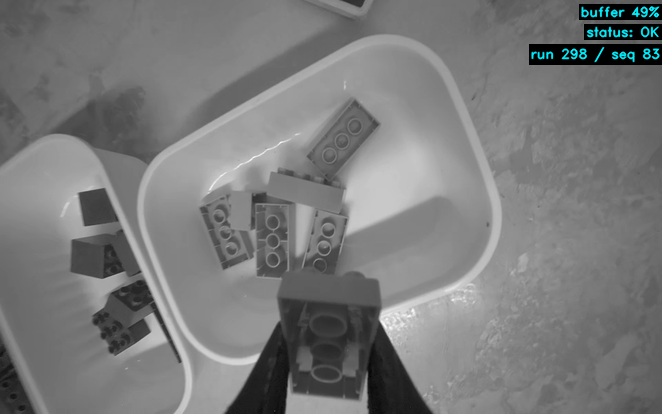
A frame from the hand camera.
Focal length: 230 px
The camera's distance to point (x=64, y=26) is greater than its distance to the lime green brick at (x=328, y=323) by 7.2 inches.
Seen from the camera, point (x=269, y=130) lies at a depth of 7.9 inches.
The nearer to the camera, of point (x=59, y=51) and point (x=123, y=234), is point (x=123, y=234).
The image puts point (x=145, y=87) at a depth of 9.7 inches.
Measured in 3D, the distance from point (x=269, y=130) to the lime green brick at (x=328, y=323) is 6.5 inches.
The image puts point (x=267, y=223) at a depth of 8.1 inches.
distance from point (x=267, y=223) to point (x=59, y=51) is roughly 12.0 inches
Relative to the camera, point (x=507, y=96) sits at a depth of 7.7 inches.
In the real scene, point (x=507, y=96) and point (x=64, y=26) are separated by 17.9 inches, point to point.
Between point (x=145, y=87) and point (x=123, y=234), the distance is 5.7 inches.
